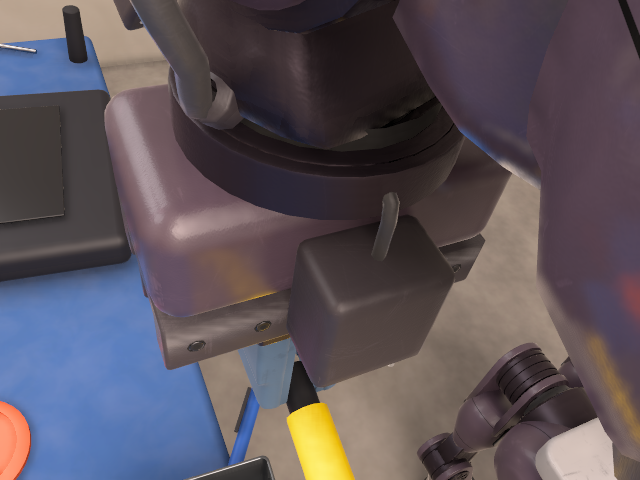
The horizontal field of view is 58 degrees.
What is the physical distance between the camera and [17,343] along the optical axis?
632mm

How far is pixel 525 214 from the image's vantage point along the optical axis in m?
2.001

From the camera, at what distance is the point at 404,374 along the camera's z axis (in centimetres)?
152.4

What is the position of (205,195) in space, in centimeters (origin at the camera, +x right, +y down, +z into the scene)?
(-2.4, -0.9, 11.9)

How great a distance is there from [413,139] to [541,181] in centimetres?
5.3

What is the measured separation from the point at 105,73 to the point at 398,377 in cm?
161.0

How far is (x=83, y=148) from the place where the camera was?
0.777 meters

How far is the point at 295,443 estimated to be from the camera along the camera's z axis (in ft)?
0.668

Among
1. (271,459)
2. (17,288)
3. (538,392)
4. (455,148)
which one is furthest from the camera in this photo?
(271,459)

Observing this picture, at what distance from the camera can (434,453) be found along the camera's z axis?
3.493 ft

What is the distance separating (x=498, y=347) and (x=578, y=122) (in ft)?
5.479

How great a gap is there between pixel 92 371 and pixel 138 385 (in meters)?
0.053

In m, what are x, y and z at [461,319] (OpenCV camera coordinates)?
(0.408, 0.229, 1.667)

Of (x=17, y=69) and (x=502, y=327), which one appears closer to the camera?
(x=17, y=69)

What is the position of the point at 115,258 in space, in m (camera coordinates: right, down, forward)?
(-0.248, 0.022, 0.699)

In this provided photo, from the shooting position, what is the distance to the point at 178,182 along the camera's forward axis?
12.0cm

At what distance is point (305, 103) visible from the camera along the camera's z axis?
10.1 centimetres

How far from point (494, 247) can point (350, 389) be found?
727mm

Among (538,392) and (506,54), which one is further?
(538,392)

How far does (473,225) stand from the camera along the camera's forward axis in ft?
0.515

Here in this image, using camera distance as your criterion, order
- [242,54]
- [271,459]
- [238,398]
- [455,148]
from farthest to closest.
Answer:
1. [238,398]
2. [271,459]
3. [455,148]
4. [242,54]

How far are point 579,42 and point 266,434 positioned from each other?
4.627 ft

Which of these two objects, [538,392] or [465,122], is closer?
[465,122]
